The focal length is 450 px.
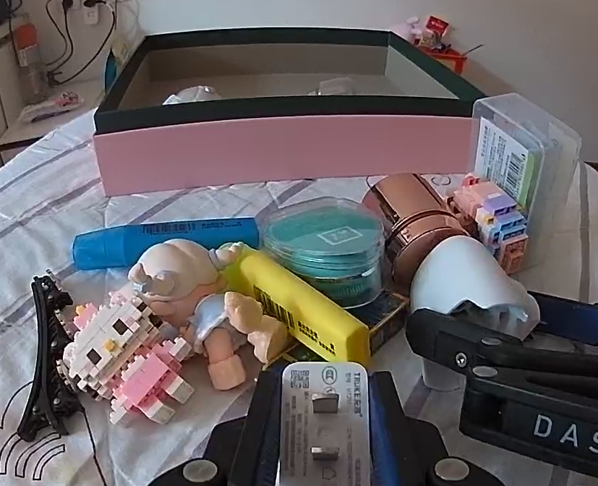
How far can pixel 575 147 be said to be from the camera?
18.8 cm

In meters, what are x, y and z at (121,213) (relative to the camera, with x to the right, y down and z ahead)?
(-0.112, -0.019, 0.265)

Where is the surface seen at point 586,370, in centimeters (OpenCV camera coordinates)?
(8.6, 3.7, 10.9)

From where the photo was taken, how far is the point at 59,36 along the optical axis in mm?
1187

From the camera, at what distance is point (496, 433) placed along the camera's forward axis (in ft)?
0.34

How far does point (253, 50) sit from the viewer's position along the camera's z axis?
1.505 ft

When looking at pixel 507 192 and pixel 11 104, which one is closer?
pixel 507 192

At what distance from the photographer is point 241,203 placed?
0.28 meters

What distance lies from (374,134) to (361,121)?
14 millimetres

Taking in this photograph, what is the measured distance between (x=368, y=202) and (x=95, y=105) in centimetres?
113.2

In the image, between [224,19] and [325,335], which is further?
[224,19]

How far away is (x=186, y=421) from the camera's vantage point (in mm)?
158

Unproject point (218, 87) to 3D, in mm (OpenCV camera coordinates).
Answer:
(-83, -160, 436)

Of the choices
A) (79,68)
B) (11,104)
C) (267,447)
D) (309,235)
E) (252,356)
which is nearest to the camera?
(267,447)

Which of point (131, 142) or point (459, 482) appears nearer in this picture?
point (459, 482)

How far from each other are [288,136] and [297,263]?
119mm

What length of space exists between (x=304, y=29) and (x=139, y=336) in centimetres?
40.8

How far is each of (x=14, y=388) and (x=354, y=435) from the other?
0.15m

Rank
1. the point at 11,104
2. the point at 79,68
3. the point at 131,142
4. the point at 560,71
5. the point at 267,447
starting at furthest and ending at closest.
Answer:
1. the point at 560,71
2. the point at 79,68
3. the point at 11,104
4. the point at 131,142
5. the point at 267,447

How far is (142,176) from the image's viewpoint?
28.0 centimetres

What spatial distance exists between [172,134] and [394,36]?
1.026 ft

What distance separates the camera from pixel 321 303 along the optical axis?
0.16 meters

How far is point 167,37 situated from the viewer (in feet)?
1.41
